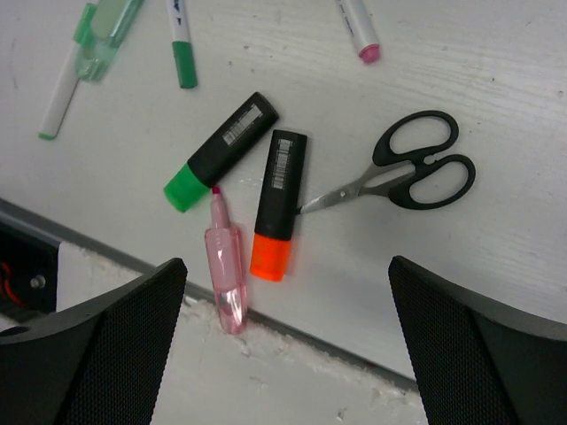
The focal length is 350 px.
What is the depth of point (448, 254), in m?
0.219
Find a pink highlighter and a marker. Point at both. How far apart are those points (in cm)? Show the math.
Pink highlighter: pixel (223, 239), depth ≈ 26.0 cm
Marker: pixel (365, 37), depth ≈ 20.5 cm
Difference across the image ≈ 15.5 cm
Depth difference = 26.0 − 20.5 = 5.5 cm
Straight-line distance = √(difference across the image² + depth difference²) = √(15.5² + 5.5²) = 16.4 cm
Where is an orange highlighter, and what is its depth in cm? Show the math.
Pixel: (286, 157)
Opposite edges: (266, 279), (289, 132)
Span in the image = √((289 − 266)² + (279 − 132)²) = 149 px
Physical span ≈ 10.3 cm
Distance from the camera = focal length × physical span / span in the image = 350 × 10.3 / 149 = 24.2 cm
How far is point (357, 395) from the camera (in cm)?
25.2
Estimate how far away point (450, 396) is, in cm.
9.7
